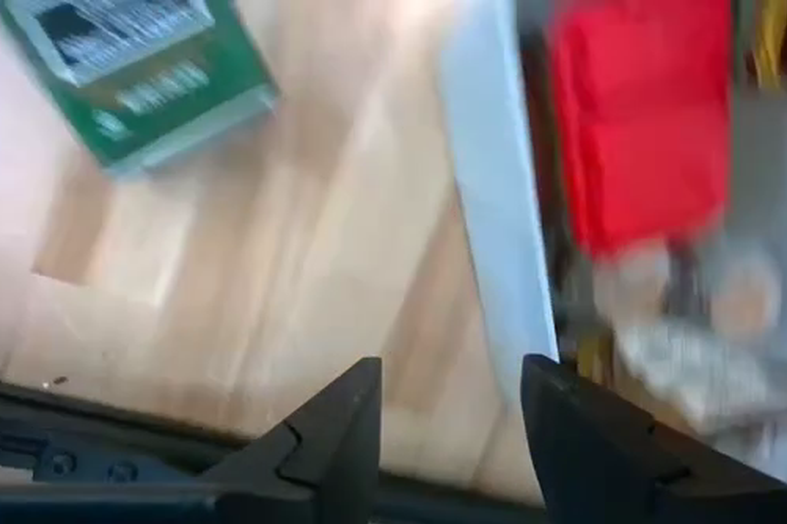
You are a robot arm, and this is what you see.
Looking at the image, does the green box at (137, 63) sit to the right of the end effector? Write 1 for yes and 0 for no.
0
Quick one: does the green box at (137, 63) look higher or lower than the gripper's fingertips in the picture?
higher
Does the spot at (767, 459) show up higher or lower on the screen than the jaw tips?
lower
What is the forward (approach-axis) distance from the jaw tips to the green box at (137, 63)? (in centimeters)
5.7
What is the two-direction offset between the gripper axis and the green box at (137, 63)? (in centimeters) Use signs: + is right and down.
-8.6, -6.6
